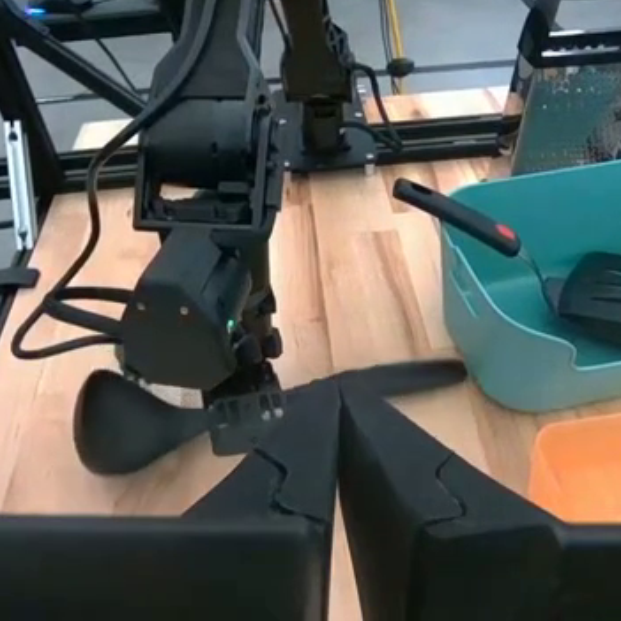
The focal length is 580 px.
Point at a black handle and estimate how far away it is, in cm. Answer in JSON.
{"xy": [418, 195], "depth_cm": 46.2}
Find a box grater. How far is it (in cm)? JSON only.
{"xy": [579, 69], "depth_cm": 54.5}
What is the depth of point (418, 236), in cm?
64.9
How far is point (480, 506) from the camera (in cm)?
6.1
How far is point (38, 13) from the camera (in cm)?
104.7
